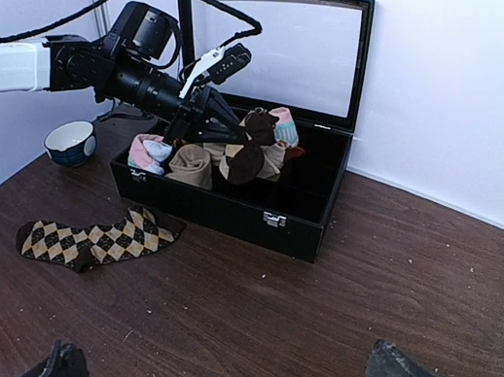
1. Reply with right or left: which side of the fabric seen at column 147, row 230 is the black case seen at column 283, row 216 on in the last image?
Right
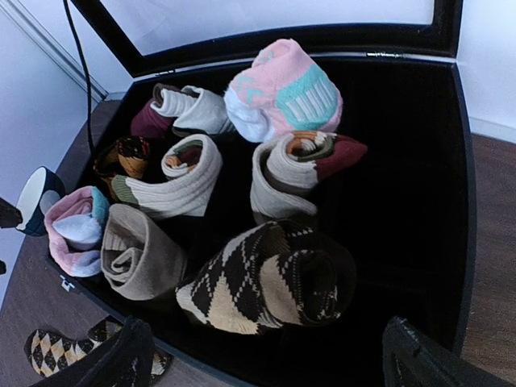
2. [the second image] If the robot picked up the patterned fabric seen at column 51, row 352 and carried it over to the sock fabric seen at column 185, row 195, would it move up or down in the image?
Up
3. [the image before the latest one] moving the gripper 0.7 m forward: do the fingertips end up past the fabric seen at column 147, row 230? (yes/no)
Yes
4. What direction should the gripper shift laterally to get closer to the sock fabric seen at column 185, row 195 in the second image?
Left
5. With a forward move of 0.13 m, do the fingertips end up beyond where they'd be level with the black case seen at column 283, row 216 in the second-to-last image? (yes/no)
No
